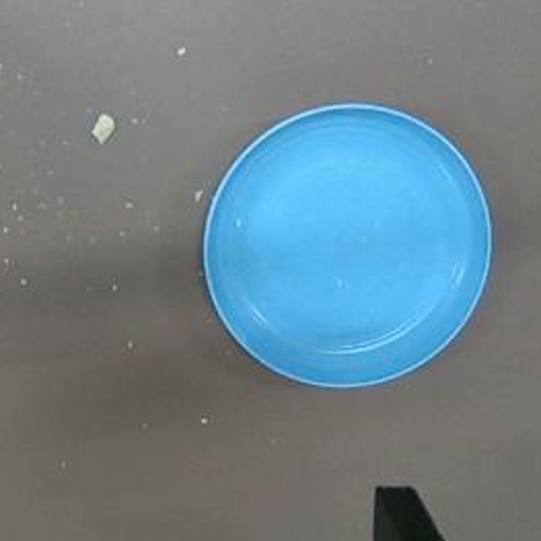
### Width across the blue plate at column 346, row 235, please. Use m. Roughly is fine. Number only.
0.20

